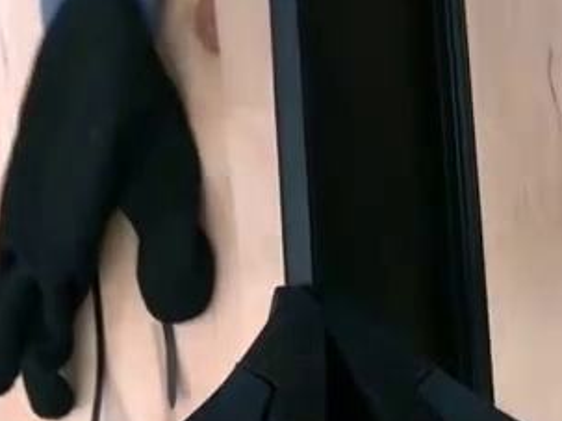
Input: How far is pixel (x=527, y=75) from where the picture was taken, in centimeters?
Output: It's roughly 16.9 cm from the lens.
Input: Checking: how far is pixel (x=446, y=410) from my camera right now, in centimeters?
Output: It's 6.4 cm away.
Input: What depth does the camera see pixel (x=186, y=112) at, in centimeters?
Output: Roughly 23.4 cm.
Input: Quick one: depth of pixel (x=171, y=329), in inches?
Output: Maybe 9.9 in.
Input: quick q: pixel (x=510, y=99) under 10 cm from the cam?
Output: No.
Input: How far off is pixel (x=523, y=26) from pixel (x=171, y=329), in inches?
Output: I'd say 6.8 in.
